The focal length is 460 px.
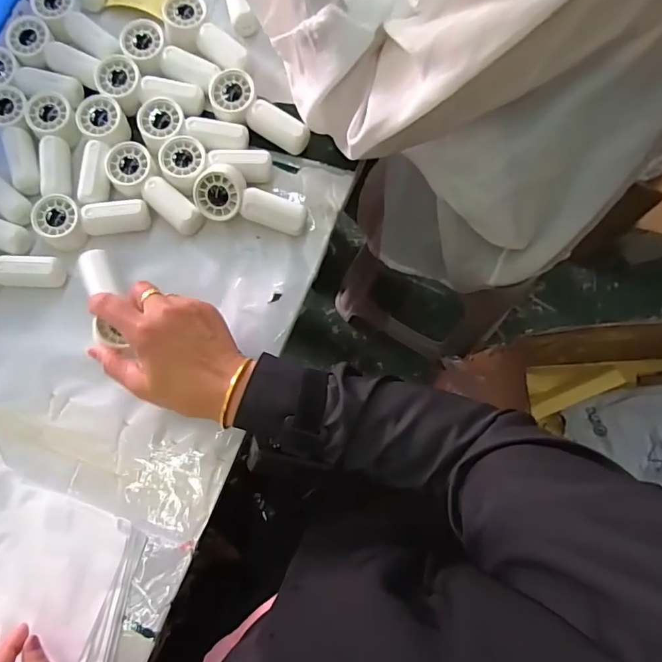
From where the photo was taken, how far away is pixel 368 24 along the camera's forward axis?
0.382 metres

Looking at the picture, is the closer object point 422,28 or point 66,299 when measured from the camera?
point 422,28

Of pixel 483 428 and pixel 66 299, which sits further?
pixel 66 299

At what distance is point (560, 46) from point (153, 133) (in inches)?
13.82

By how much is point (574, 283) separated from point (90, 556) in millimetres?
1257

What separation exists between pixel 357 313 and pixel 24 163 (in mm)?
803

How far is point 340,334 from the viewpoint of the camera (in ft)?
4.063

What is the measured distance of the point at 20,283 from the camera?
1.410 ft

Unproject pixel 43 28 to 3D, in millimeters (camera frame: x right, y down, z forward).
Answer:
(-314, -324, 493)

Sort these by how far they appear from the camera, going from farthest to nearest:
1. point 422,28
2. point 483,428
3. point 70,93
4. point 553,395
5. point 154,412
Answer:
point 553,395
point 70,93
point 154,412
point 422,28
point 483,428

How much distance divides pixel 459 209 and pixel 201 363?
0.347 m

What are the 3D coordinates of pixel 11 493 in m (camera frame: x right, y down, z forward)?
(-0.300, 0.153, 0.379)

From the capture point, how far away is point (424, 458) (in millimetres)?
335

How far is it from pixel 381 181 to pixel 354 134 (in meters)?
0.235

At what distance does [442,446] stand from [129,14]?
1.906 ft

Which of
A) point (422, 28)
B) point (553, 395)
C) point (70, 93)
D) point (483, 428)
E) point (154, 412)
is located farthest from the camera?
point (553, 395)

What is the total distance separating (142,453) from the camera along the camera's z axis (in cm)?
41.0

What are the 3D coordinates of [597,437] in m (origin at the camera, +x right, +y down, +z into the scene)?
(0.533, 0.227, 1.007)

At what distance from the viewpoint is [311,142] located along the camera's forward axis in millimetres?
512

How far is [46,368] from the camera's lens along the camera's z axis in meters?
0.420

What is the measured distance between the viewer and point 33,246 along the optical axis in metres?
0.451

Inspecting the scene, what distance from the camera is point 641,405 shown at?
1.009 metres

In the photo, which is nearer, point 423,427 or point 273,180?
point 423,427
